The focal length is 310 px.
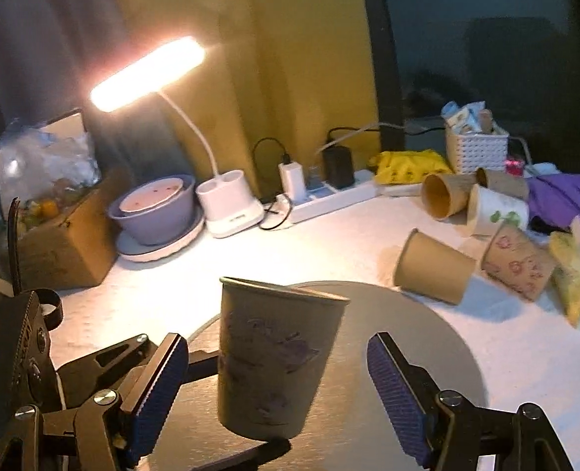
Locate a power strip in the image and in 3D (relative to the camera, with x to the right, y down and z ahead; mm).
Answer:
[325, 198], at (60, -62, 507)

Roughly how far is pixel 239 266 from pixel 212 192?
0.15 meters

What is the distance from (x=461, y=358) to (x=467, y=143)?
34.7 cm

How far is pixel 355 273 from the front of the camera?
0.38 meters

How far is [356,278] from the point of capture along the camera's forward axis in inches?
14.51

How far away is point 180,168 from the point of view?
54.1cm

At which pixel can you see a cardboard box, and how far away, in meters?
(64,238), 0.386 meters

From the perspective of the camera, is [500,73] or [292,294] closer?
[292,294]

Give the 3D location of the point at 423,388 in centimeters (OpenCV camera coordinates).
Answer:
(4.1, 4.5, 7.7)

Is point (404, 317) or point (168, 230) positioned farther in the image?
point (168, 230)

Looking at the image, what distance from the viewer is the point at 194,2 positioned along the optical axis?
0.35 meters

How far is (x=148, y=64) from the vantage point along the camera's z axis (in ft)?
0.98

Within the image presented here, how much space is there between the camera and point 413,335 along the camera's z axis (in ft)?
0.90

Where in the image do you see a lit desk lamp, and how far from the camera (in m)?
[227,208], 0.534 m

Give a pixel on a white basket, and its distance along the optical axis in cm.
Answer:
(476,149), 42.0 cm

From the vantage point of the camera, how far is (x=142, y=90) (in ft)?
1.08

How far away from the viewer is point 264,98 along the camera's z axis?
0.49m

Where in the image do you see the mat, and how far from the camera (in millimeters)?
(420, 336), 271 millimeters

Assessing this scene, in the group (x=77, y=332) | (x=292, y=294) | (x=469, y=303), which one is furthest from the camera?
(x=77, y=332)

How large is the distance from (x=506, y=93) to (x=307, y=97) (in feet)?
1.89

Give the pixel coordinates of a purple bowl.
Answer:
(155, 213)

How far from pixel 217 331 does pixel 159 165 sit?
1.219 ft

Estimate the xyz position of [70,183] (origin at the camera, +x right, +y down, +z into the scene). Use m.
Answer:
(-0.404, -0.104, 0.452)
